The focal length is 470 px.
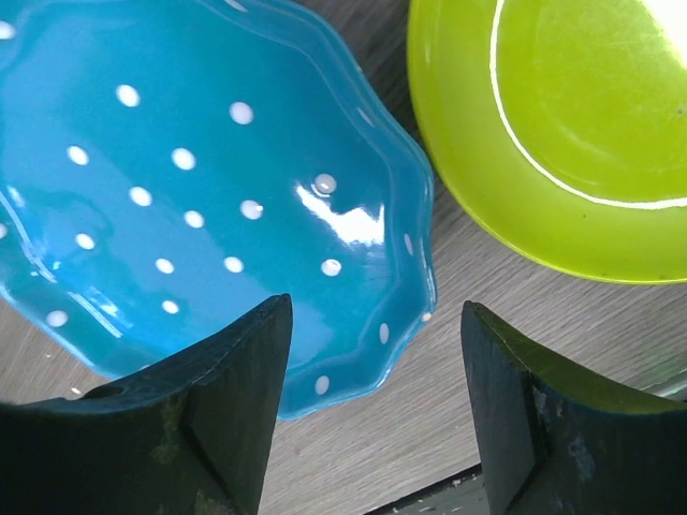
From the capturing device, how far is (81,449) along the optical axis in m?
0.051

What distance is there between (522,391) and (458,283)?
11.0cm

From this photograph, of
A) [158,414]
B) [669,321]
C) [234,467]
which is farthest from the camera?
[669,321]

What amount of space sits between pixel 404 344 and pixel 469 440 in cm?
9.8

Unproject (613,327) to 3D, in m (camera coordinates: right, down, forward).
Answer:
(0.113, 0.029, 0.184)

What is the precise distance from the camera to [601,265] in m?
0.151

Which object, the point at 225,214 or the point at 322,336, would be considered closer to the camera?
the point at 225,214

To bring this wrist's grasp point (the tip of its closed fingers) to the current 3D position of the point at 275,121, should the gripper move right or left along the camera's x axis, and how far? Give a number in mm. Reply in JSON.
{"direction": "left", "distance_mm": 33}

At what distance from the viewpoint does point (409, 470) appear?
0.880 ft

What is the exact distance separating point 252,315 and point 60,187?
12.0 cm

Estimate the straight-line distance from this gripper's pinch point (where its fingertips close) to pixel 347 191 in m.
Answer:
0.046

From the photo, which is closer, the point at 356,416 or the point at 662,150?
the point at 662,150

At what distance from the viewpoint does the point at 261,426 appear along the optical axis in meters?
0.116

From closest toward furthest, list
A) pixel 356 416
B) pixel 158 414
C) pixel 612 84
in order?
pixel 158 414 → pixel 612 84 → pixel 356 416

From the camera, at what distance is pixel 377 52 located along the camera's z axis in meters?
0.149

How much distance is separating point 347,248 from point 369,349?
46 mm

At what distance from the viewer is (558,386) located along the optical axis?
0.078 meters

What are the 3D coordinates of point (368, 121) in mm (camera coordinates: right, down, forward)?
(8, -42, 144)

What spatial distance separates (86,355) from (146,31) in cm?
15.3

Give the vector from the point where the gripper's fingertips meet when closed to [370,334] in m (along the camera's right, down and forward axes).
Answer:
(0.002, 0.015, 0.047)

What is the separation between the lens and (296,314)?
8.12 inches

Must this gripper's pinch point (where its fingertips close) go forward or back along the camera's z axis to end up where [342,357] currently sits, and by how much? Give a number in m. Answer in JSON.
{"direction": "forward", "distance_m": 0.059}

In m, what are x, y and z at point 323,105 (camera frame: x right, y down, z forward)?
(-0.006, -0.049, 0.151)

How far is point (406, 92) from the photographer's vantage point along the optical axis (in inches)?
6.04

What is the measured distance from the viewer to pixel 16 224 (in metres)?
0.208

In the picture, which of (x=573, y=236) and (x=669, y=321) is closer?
(x=573, y=236)

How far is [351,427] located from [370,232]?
0.438ft
